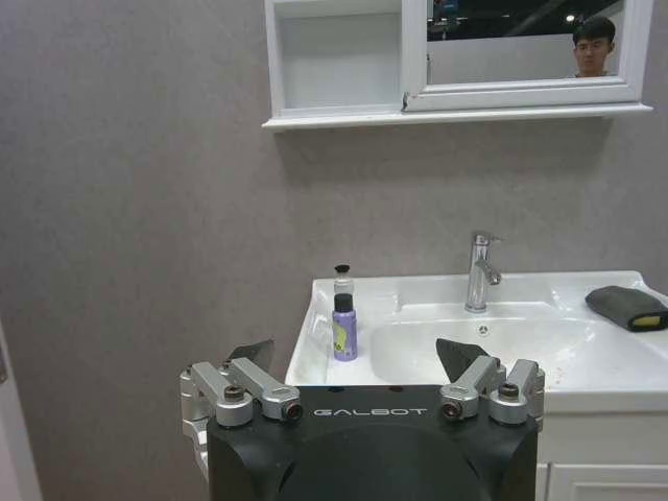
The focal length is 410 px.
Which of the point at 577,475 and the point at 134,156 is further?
the point at 134,156

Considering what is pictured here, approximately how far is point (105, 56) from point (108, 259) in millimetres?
483

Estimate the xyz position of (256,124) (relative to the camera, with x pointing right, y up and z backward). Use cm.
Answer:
(-18.3, 30.3, -95.1)

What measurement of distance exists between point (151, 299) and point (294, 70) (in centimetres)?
67.6

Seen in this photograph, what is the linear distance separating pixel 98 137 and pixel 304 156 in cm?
49.6

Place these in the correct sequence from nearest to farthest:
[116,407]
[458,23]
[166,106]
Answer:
[458,23] < [166,106] < [116,407]

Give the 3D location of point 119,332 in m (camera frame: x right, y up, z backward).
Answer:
(-0.582, -0.208, -1.103)

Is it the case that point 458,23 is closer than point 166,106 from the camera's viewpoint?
Yes

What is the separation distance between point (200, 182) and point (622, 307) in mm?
968

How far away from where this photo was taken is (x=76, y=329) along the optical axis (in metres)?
1.11

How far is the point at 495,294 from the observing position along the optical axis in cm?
99.7

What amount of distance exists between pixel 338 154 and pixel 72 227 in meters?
0.70

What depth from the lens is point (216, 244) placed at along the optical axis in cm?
103.1

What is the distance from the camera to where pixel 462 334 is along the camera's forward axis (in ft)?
3.01

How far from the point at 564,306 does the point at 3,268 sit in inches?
55.70

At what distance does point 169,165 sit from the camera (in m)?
0.98

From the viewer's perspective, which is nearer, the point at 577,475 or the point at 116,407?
the point at 577,475

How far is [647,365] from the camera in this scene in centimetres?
74.3

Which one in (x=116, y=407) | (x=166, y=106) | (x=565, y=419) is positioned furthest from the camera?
(x=116, y=407)

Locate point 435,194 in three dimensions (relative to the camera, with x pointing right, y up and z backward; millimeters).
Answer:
(237, 144, -970)

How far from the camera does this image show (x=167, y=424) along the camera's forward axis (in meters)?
1.17

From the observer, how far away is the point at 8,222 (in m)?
1.04

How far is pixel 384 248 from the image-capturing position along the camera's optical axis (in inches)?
39.72
